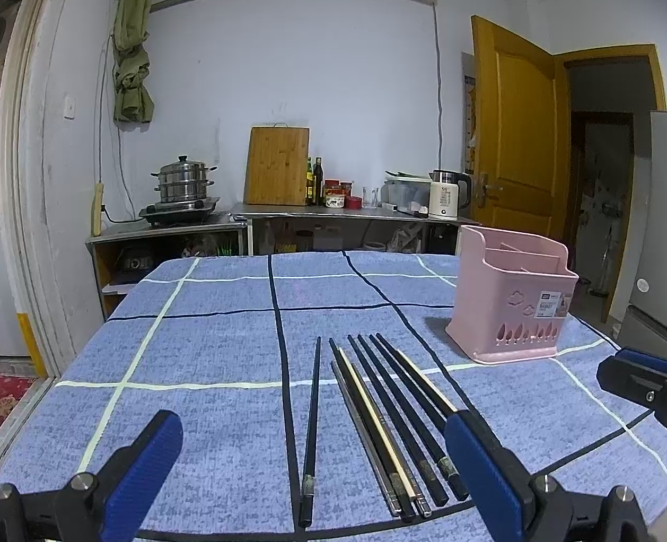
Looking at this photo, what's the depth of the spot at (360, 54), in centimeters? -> about 160.8 cm
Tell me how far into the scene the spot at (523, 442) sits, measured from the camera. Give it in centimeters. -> about 21.0 cm
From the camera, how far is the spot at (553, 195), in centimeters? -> about 170.5 cm
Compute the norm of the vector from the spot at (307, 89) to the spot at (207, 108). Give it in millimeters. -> about 553 mm
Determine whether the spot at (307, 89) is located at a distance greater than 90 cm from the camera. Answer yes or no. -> yes
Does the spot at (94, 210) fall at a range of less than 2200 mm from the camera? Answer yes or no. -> yes
